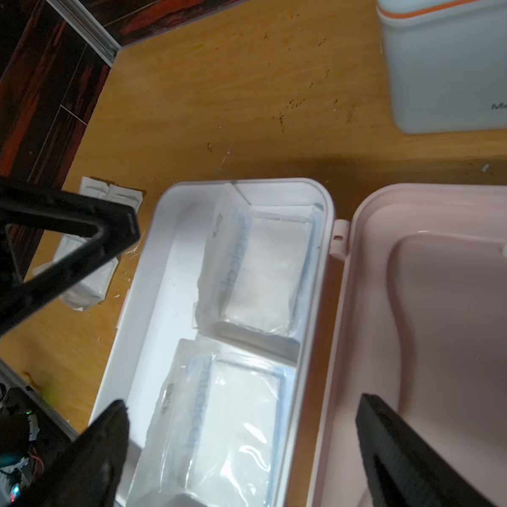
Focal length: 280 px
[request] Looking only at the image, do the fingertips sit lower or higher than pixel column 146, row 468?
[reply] higher
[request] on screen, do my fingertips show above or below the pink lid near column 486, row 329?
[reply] below
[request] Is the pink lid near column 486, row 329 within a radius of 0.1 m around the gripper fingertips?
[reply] no
